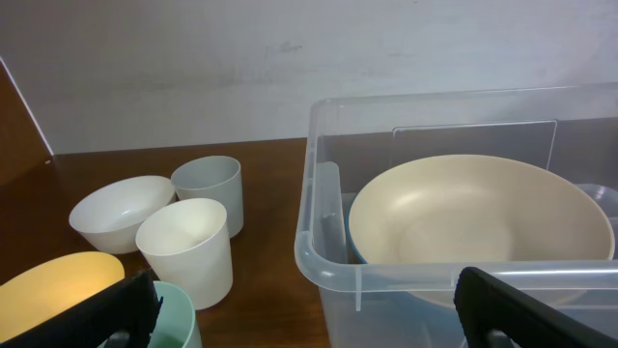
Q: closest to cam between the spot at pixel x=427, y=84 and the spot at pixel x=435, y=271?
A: the spot at pixel x=435, y=271
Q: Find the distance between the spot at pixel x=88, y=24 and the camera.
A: 54.4 centimetres
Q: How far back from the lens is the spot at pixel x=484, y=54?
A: 55.4 centimetres
